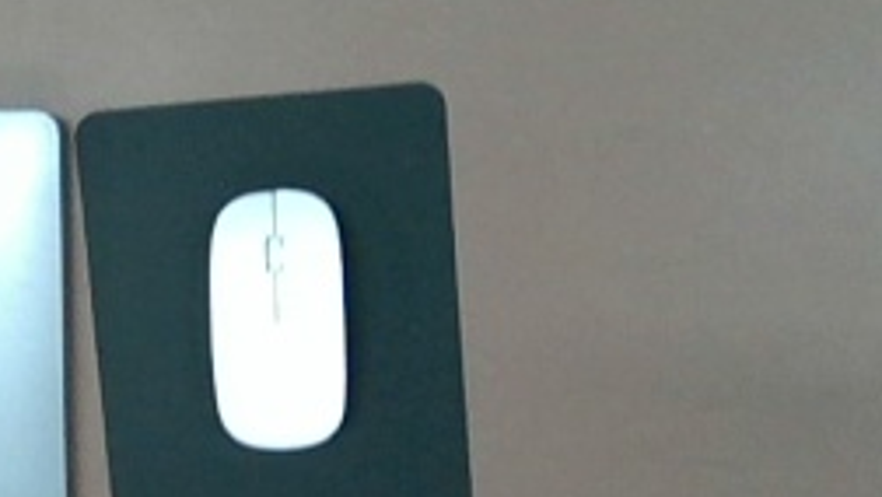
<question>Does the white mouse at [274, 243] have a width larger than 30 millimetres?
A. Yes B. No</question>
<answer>A. Yes</answer>
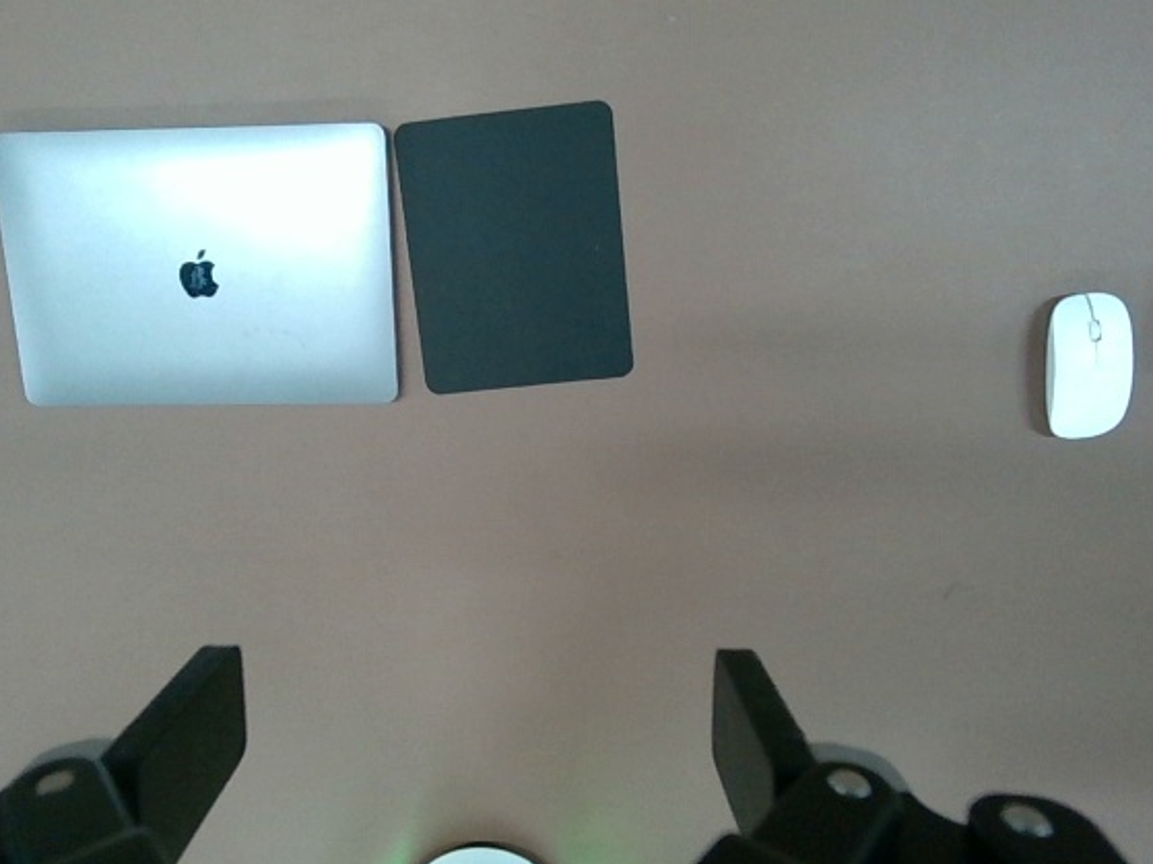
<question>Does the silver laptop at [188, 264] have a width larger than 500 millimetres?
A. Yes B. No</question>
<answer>B. No</answer>
